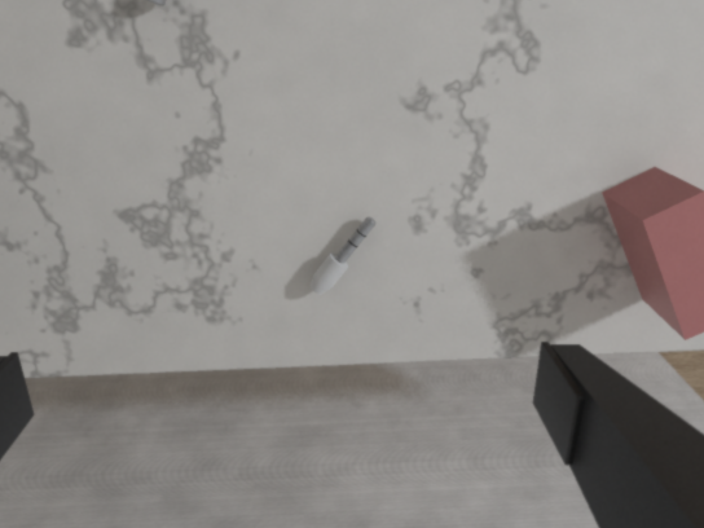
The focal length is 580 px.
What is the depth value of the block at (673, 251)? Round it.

28 centimeters

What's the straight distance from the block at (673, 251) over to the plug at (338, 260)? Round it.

17 centimeters

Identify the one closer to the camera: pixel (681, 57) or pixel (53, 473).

Pixel (681, 57)

